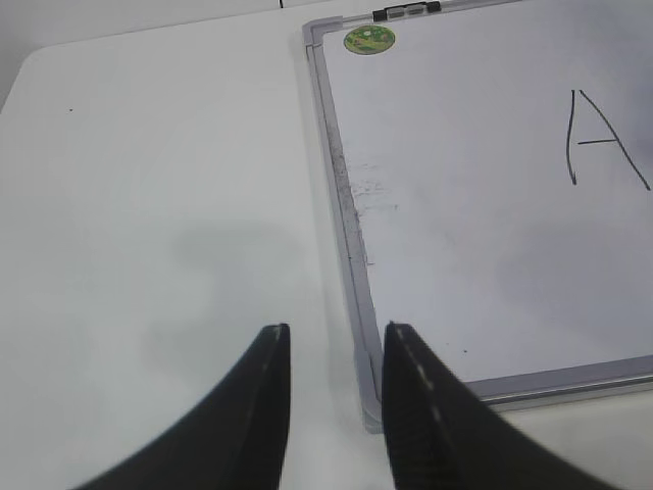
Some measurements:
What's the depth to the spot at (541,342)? 316 mm
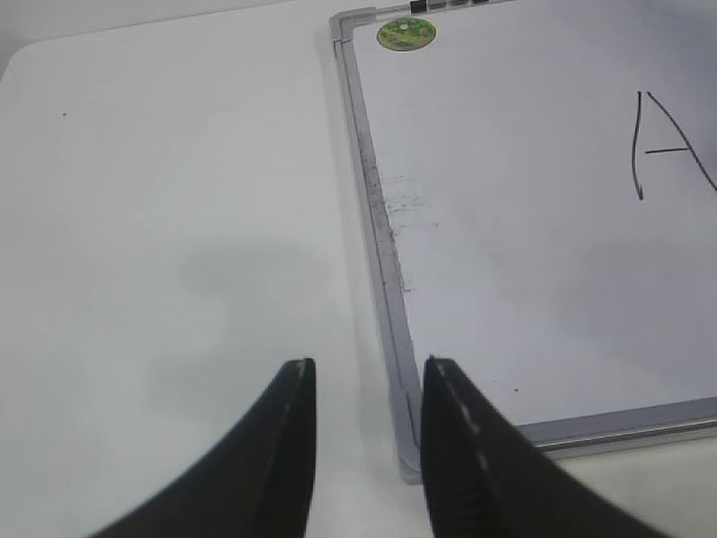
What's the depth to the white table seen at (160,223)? 435 mm
